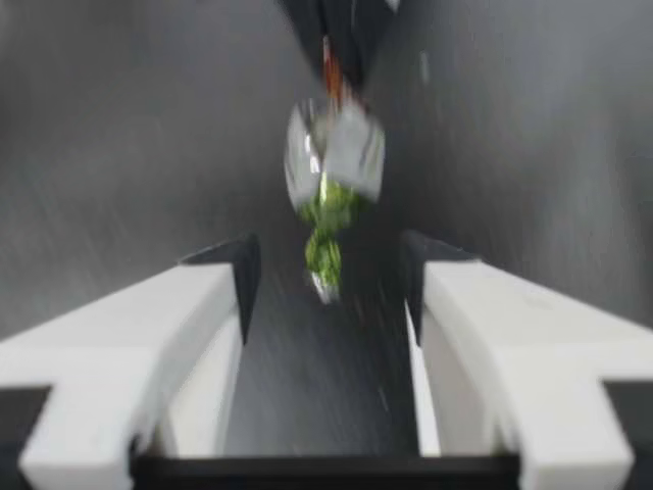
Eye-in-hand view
[request] Is it the case that pixel (160, 41) lies farther from the camera than pixel (245, 413)?
Options: No | Yes
[reply] Yes
[request] Find the depth of pixel (516, 185).
Options: 38.5 cm | 19.4 cm
[reply] 38.5 cm
[request] Which has the larger depth value, pixel (542, 264) or pixel (459, 76)?
Options: pixel (459, 76) | pixel (542, 264)
[reply] pixel (459, 76)
